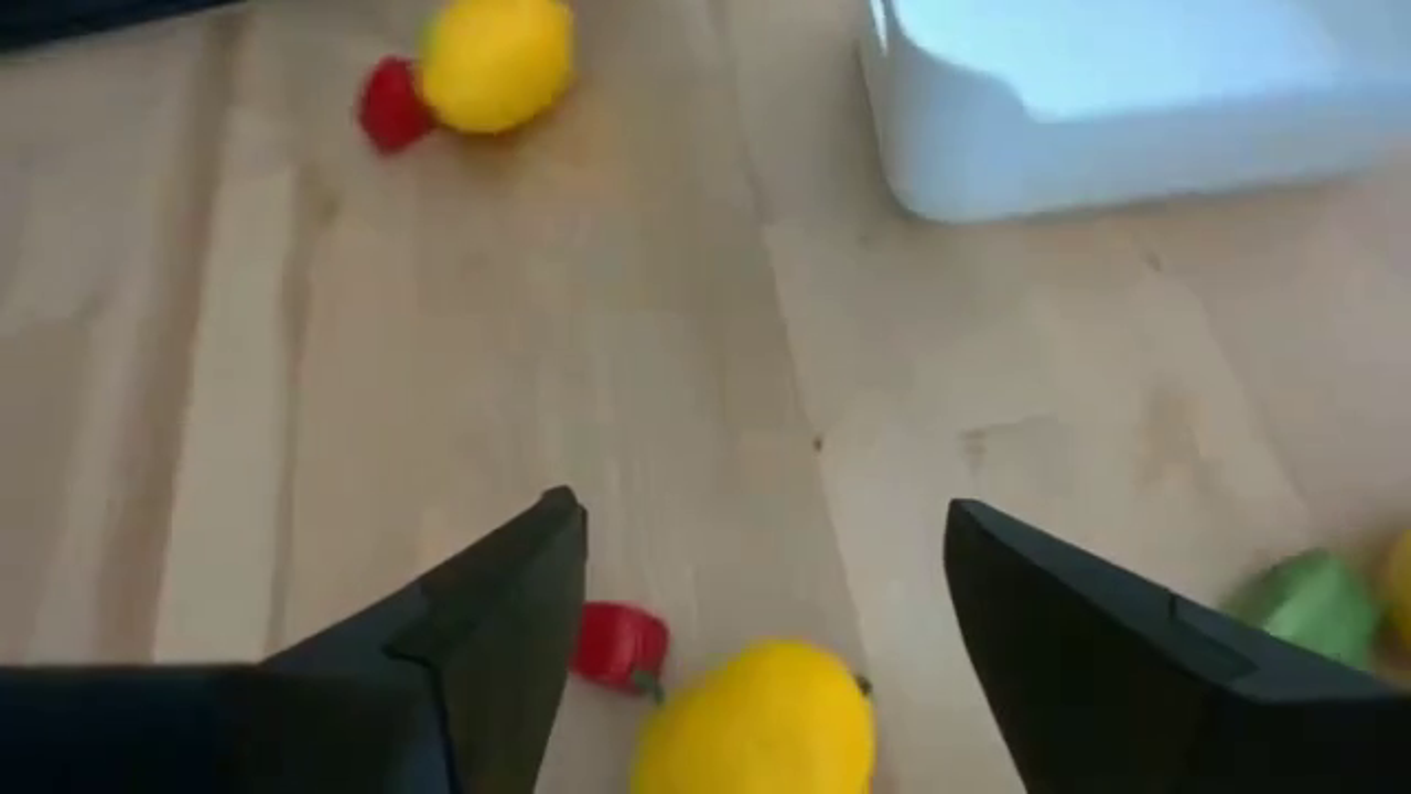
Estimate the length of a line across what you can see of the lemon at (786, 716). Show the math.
True span ≈ 5.6 cm
Edge pixels: (649, 716), (874, 716)
Span in the image = 874 − 649 = 225 px
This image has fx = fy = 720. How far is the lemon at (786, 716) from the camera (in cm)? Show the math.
Depth = focal length × true span ÷ span in the image = 720 × 5.6 ÷ 225 = 17.9 cm
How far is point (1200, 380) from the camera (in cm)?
22.8
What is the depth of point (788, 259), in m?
0.266
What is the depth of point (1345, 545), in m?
0.204
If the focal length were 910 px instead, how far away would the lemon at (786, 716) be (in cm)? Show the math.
Depth = focal length × true span ÷ span in the image = 910 × 5.6 ÷ 225 = 22.6 cm
